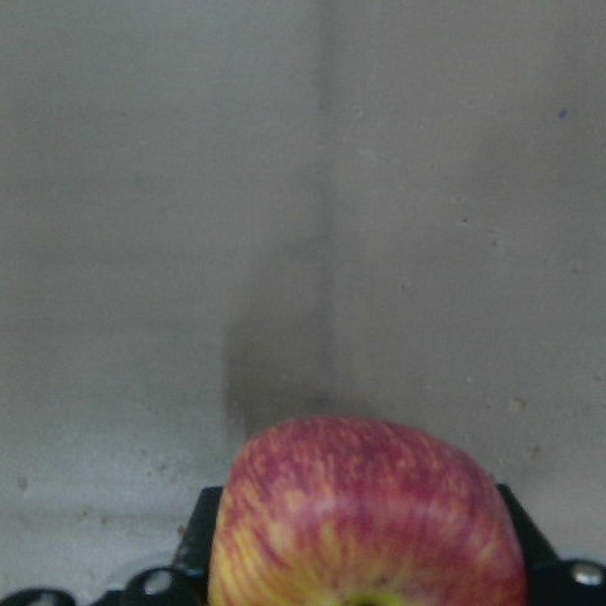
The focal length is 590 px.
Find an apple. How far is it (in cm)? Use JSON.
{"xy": [345, 510], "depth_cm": 10.6}
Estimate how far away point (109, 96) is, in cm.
15.5
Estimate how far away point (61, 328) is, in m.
0.160
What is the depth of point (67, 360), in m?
0.161
